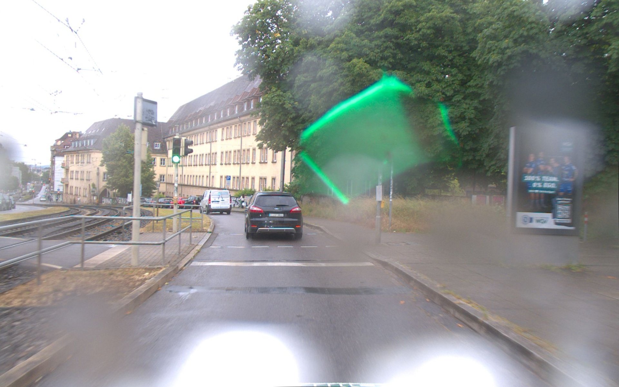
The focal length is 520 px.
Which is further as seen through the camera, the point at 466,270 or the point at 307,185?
the point at 307,185

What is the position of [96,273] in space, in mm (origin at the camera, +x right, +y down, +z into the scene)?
(-3620, 1321, 8640)

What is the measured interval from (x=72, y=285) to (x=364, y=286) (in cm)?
446

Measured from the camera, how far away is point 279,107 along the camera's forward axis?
112ft

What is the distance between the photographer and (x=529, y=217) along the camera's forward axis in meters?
9.91

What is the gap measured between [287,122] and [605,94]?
59.6ft

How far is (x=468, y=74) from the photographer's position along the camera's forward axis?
3130 cm

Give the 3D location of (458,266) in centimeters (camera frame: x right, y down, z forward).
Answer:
(274, 138, 987)

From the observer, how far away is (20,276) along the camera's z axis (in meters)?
8.76

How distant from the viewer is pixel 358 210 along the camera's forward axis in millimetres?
24397

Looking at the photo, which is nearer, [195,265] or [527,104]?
[195,265]

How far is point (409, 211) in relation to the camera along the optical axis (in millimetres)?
20516

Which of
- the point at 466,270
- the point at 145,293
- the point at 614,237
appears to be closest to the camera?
the point at 145,293

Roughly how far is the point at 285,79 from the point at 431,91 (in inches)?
600

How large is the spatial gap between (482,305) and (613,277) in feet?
12.3

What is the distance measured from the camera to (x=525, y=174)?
32.2ft

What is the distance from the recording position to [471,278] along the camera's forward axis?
8481mm

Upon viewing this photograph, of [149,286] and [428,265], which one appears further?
[428,265]

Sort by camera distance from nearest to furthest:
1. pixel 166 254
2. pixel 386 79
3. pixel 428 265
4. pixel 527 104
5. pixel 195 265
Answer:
pixel 428 265 < pixel 195 265 < pixel 166 254 < pixel 527 104 < pixel 386 79

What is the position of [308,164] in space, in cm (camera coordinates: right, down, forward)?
(-43, -173, 3654)

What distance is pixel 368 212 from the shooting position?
22.1 metres

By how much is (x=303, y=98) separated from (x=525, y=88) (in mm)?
15952

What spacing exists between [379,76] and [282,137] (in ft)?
28.5
